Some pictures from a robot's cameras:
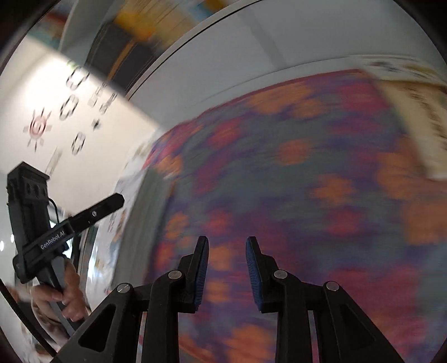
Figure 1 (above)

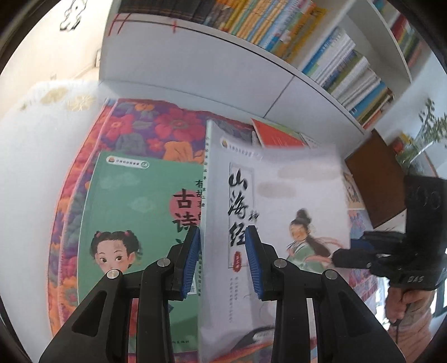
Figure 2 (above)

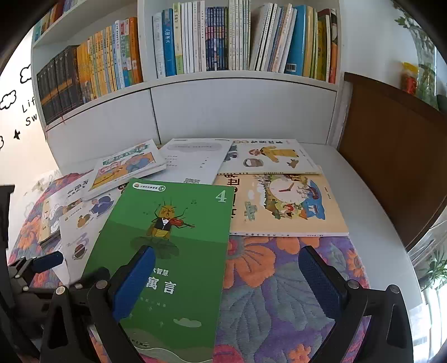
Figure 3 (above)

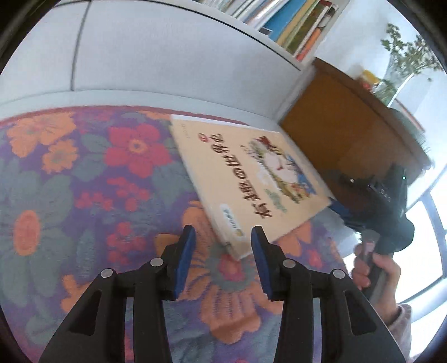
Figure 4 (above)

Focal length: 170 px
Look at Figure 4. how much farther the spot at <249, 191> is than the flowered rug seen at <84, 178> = 0.067 m
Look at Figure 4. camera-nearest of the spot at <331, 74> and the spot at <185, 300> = The spot at <185, 300>
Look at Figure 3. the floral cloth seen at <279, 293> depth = 0.156 m
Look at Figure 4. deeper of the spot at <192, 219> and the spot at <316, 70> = The spot at <316, 70>
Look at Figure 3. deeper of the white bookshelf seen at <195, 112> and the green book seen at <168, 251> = The white bookshelf
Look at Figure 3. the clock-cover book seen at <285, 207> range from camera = 0.236 m
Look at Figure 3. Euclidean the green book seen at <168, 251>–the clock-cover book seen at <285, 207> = 0.167 m
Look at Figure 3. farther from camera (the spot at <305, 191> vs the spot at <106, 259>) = The spot at <305, 191>
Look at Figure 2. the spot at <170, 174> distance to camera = 0.205 m
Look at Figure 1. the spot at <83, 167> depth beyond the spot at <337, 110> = 0.977 m
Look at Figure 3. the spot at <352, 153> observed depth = 0.357 m
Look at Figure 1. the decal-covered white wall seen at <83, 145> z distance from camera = 1.119 m
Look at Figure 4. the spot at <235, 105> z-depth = 0.374 m
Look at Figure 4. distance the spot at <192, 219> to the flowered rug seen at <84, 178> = 0.097 m
